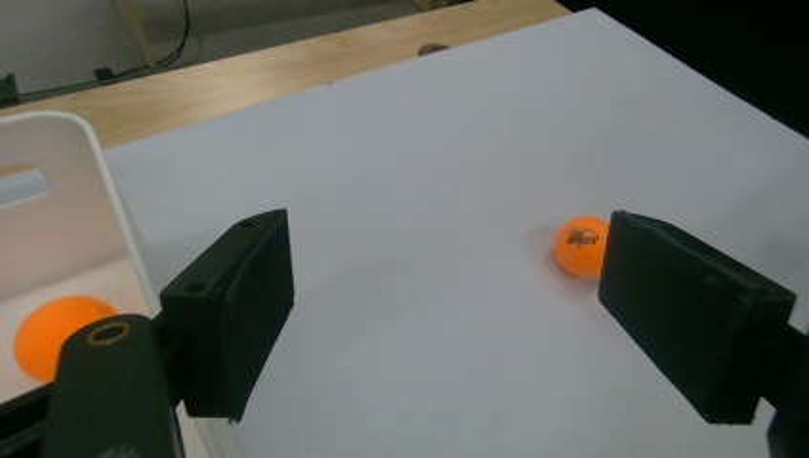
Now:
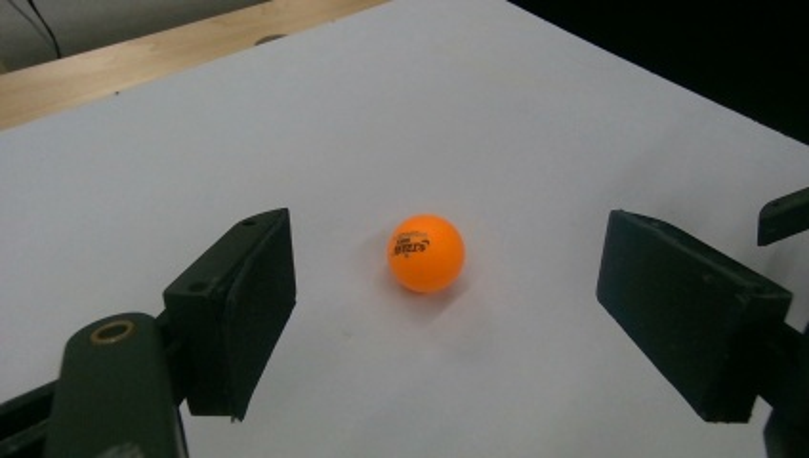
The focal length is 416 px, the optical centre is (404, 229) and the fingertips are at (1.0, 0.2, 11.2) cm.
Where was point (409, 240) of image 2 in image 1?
[582, 234]
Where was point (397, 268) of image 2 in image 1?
[565, 255]
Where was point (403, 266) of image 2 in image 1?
[573, 254]
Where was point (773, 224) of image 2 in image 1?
out of view
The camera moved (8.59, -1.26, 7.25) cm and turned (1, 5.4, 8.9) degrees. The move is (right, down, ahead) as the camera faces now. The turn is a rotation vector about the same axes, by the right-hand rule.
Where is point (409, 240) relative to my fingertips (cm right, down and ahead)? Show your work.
In image 1: (582, 234)
Lens distortion: small
Corrected for the turn = (582, 234) rotated by (-1, -5.4, -8.9) degrees = (537, 217)
Disparity in x = 537 − 409 = 128 px
Pixels from centre = 537 − 404 = 133 px
Depth = (focal length × move right − pixels from centre × move ahead) / disparity = (416 × 8.59 − 133 × 7.25) / 128 = (3573.44 − 964.25) / 128 = 2609.19 / 128 = 20.4 cm
Right of the camera = (x − centre x) × depth / focal length = (409 − 404) × 20.4 / 416 = 0.2 cm
Down from the camera = (y − centre y) × depth / focal length = (240 − 229) × 20.4 / 416 = 0.5 cm
Offset = (right, down, depth) − fingertips = (0.2, 0.5, 20.4) − (1.0, 0.2, 11.2) = (-0.8, 0.3, 9.2) cm
Is that point where the fingertips would close? no
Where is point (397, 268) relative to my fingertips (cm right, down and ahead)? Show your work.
In image 1: (565, 255)
Lens distortion: small
Corrected for the turn = (565, 255) rotated by (-1, -5.4, -8.9) degrees = (524, 240)
Disparity in x = 524 − 397 = 127 px
Pixels from centre = 524 − 404 = 120 px
Depth = (focal length × move right − pixels from centre × move ahead) / disparity = (416 × 8.59 − 120 × 7.25) / 127 = (3573.44 − 870) / 127 = 2703.44 / 127 = 21.3 cm
Right of the camera = (x − centre x) × depth / focal length = (397 − 404) × 21.3 / 416 = -0.4 cm
Down from the camera = (y − centre y) × depth / focal length = (268 − 229) × 21.3 / 416 = 2.0 cm
Offset = (right, down, depth) − fingertips = (-0.4, 2.0, 21.3) − (1.0, 0.2, 11.2) = (-1.4, 1.8, 10.1) cm
Is that point where the fingertips would close? no
